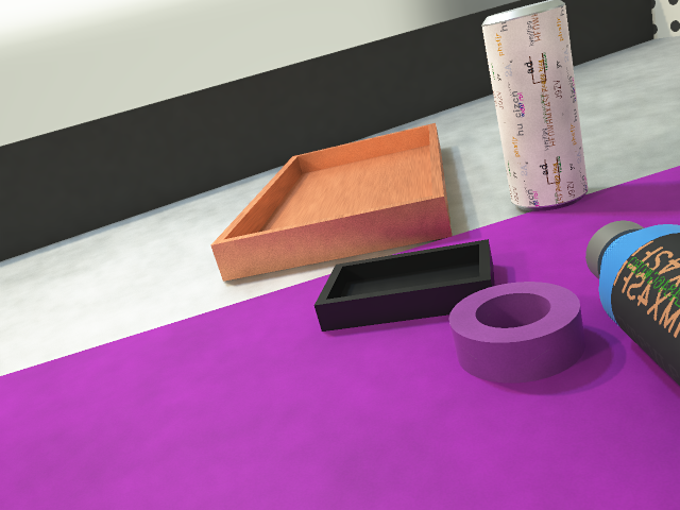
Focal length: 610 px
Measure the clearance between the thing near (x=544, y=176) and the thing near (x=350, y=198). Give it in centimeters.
4.6 cm.

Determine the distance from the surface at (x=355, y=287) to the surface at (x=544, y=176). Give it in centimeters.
15.4 cm.

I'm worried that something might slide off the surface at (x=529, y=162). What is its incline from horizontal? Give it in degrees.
90 deg.

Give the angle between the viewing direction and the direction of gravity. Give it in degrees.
71 deg.

